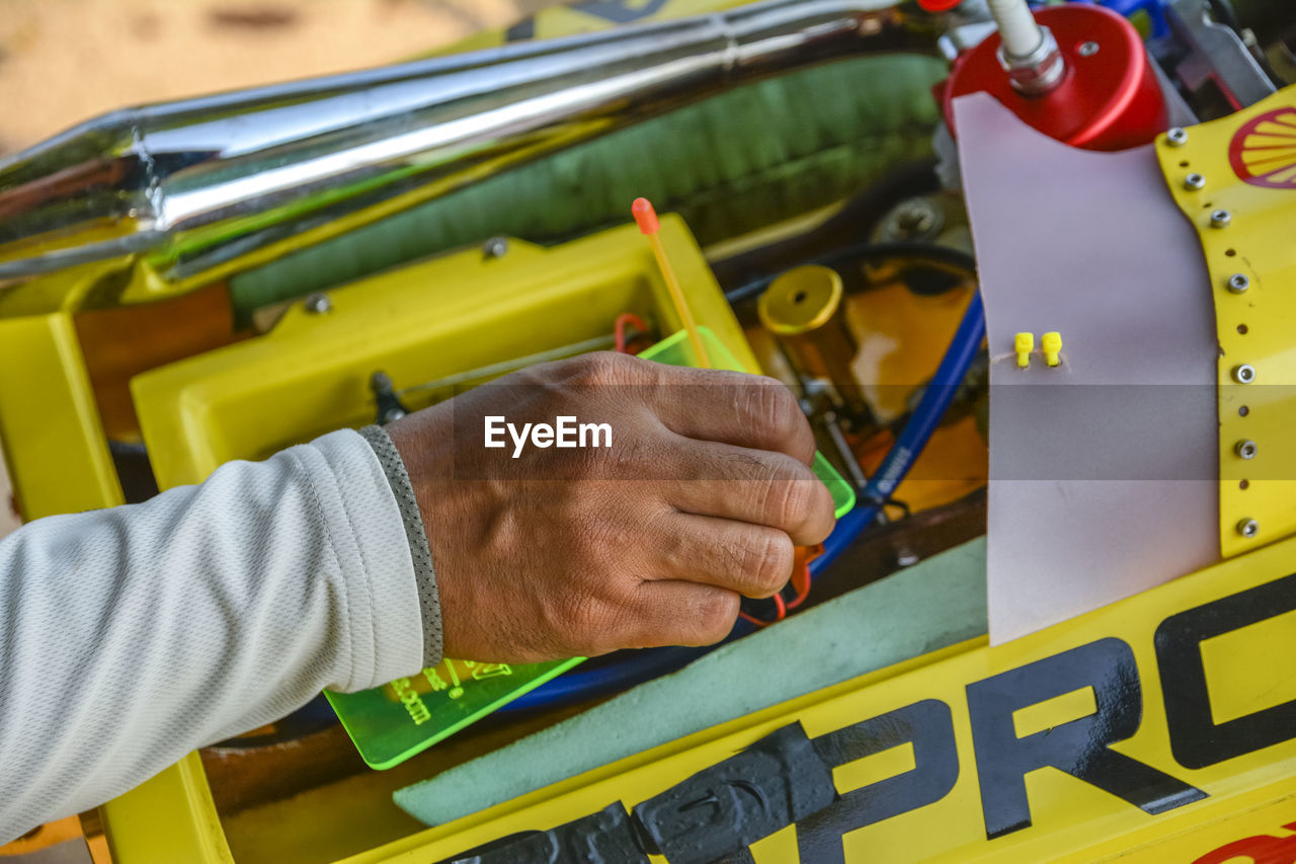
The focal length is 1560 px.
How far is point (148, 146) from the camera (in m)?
0.506
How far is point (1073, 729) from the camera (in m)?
0.443
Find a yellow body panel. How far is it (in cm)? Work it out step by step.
Pixel: (411, 340)
Endpoints: (142, 423), (702, 257)
Size in pixels = sqrt((702 - 142)**2 + (423 - 257)**2) = 584 px
True size ~ 19.9 cm
Depth = focal length * true size / size in pixels = 1560 * 19.9 / 584 = 53.2 cm
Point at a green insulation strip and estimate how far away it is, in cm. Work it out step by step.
Pixel: (661, 164)
Endpoints: (231, 288), (930, 101)
Size in pixels = sqrt((930 - 231)**2 + (288 - 101)**2) = 724 px
True size ~ 27.7 cm
Depth = focal length * true size / size in pixels = 1560 * 27.7 / 724 = 59.7 cm
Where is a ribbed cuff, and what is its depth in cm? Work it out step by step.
Pixel: (412, 537)
Endpoints: (379, 425), (438, 661)
Size in pixels = sqrt((438 - 379)**2 + (661 - 425)**2) = 243 px
True size ~ 6.7 cm
Depth = focal length * true size / size in pixels = 1560 * 6.7 / 243 = 43.0 cm
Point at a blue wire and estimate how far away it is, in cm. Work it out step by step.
Pixel: (831, 548)
Endpoints: (504, 707), (982, 337)
Size in pixels = sqrt((982 - 504)**2 + (707 - 337)**2) = 604 px
True size ~ 19.1 cm
Depth = focal length * true size / size in pixels = 1560 * 19.1 / 604 = 49.3 cm
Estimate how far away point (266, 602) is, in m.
0.411
